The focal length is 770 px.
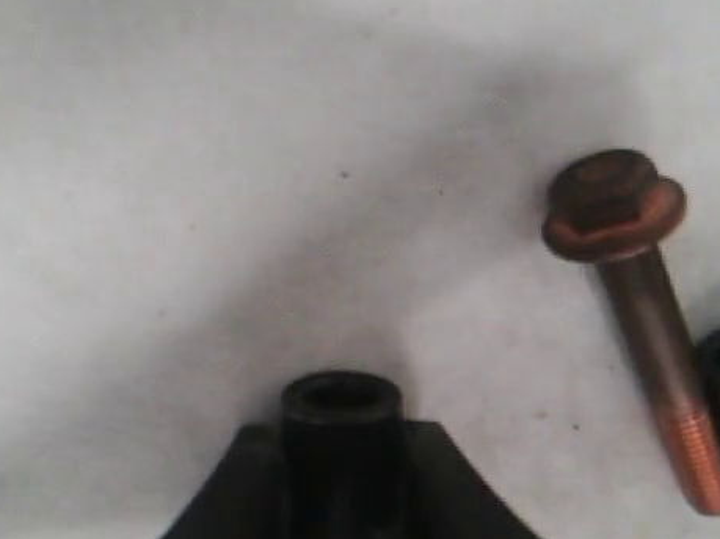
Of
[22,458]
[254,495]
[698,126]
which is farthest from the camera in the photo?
[698,126]

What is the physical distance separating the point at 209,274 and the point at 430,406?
0.047 m

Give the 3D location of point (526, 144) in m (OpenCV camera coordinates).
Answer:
(0.027, -0.020, 0.128)

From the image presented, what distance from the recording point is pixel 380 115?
0.118m

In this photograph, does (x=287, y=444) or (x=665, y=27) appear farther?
(x=665, y=27)

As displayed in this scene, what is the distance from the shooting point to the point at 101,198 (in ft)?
0.353

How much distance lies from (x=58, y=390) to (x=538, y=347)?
8.1 centimetres

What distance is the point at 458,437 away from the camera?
0.140 meters

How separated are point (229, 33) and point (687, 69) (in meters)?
0.078

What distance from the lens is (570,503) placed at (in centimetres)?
15.4

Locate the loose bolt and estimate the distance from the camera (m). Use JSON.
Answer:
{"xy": [634, 312], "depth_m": 0.130}

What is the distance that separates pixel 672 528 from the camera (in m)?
0.166

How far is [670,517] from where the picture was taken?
165 mm

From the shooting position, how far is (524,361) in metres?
0.141

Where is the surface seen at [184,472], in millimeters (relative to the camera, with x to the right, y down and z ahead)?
(-28, 33, 124)

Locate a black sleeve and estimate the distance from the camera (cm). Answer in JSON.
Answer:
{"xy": [342, 510], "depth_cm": 10.6}

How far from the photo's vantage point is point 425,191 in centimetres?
12.4

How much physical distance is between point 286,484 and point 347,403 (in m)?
0.017

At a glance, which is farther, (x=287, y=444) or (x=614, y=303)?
(x=614, y=303)
